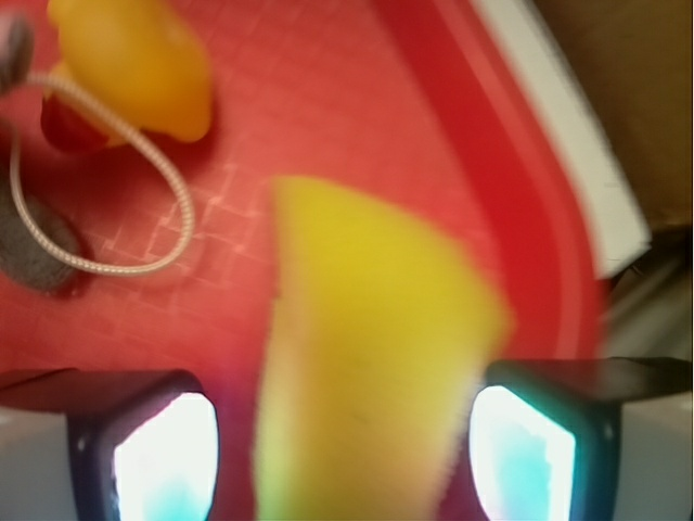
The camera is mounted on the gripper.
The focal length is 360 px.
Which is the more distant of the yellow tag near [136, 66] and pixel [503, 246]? pixel [503, 246]
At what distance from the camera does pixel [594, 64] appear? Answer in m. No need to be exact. 0.11
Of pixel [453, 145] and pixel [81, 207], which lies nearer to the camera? pixel [81, 207]
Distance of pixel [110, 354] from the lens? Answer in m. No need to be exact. 0.07
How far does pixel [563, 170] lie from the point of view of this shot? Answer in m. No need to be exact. 0.08
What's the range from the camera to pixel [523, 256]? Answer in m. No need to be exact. 0.09
